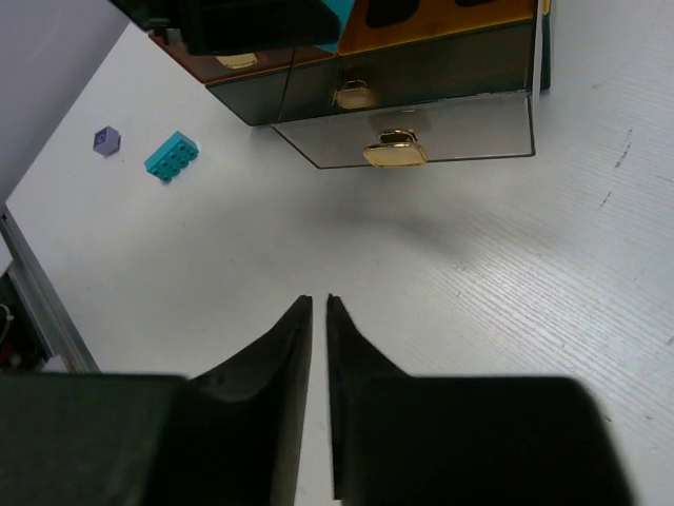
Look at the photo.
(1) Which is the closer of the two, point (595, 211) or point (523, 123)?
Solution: point (523, 123)
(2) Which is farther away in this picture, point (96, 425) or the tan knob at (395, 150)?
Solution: the tan knob at (395, 150)
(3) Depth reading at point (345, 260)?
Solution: 0.389 m
